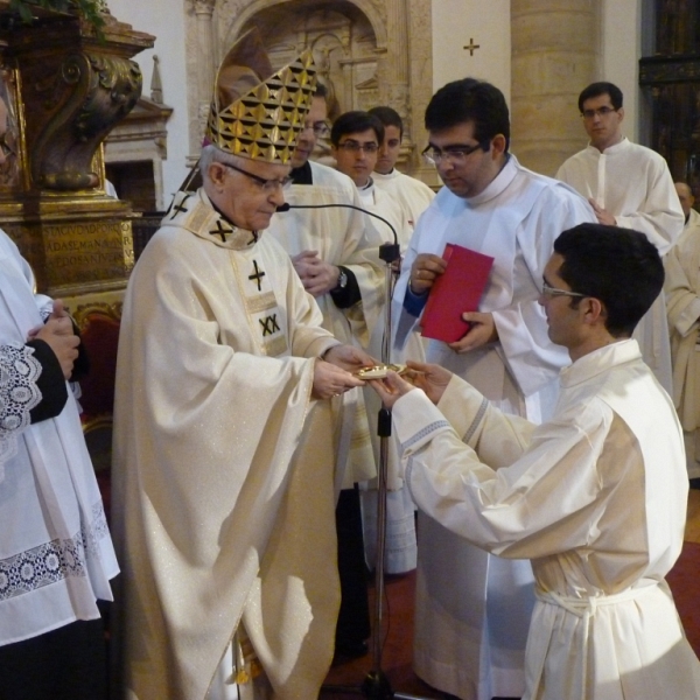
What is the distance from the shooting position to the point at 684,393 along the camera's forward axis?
574cm

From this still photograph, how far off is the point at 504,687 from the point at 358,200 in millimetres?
1871

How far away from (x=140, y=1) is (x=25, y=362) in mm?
10560

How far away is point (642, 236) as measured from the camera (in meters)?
2.08

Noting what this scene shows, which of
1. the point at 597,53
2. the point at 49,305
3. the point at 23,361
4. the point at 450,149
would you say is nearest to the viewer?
the point at 23,361

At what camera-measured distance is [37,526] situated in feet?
6.20

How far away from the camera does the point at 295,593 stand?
7.98ft

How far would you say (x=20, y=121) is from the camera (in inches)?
120

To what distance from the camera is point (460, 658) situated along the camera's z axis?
2869 millimetres

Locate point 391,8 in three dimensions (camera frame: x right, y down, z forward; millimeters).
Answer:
(450, -3704, 9828)

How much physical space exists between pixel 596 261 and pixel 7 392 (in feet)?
4.21

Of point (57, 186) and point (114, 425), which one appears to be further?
point (57, 186)

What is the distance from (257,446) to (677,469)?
3.35ft

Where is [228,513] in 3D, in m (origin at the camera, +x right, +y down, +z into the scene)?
(-0.31, 0.42, 2.33)

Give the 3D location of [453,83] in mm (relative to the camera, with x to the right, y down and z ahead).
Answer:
(320, -826, 2805)

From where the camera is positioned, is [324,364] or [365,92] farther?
[365,92]

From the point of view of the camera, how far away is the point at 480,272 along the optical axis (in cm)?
279

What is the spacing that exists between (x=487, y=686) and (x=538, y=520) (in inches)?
44.7

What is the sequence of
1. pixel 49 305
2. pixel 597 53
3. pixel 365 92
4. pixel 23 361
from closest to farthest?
pixel 23 361 → pixel 49 305 → pixel 597 53 → pixel 365 92

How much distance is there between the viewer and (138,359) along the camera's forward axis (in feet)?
7.54

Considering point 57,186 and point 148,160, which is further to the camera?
point 148,160

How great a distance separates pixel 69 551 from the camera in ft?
6.32

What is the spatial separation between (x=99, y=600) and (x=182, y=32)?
397 inches
